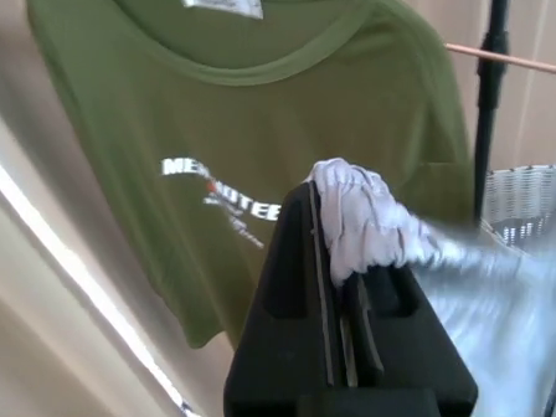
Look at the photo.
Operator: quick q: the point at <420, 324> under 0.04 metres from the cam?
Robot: no
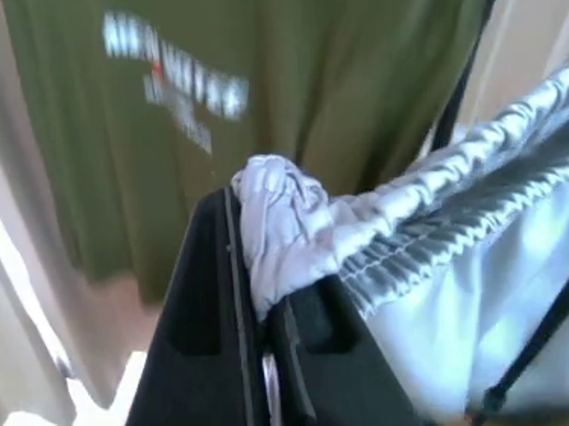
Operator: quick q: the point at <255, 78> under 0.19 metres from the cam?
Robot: no
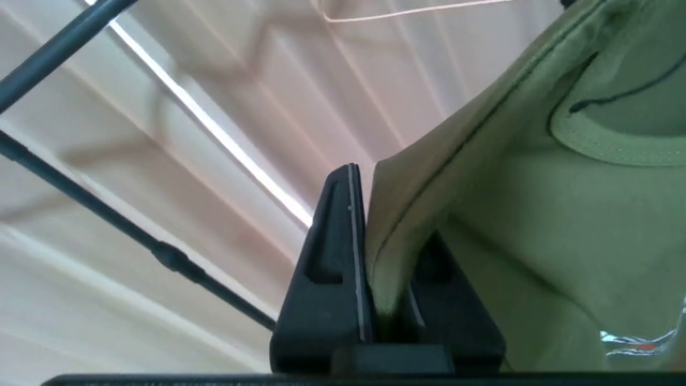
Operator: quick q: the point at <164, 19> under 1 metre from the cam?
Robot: yes
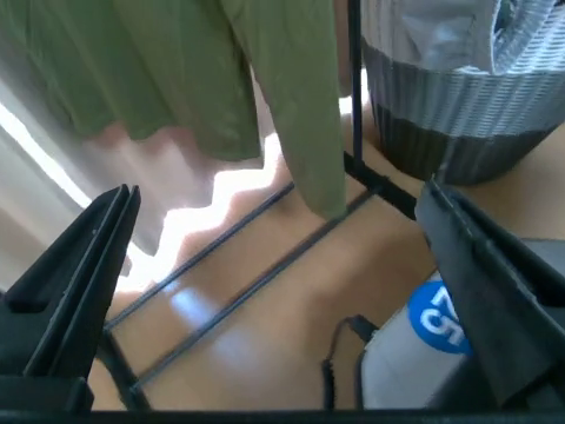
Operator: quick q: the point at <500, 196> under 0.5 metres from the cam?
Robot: no
